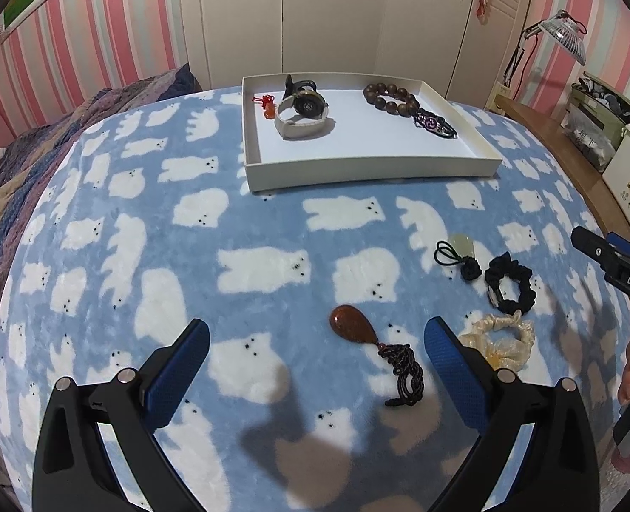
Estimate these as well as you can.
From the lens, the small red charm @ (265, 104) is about 329 mm away.
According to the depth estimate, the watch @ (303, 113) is 317 mm from the camera.
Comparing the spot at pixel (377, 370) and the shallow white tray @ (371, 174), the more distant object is the shallow white tray @ (371, 174).
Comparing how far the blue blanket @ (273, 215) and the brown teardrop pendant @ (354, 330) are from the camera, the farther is the blue blanket.
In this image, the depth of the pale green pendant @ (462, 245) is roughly 228 mm.
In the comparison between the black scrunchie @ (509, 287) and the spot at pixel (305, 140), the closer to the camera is the black scrunchie @ (509, 287).
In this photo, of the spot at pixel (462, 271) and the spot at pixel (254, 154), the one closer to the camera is the spot at pixel (462, 271).
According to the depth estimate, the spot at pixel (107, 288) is 184 mm from the camera.
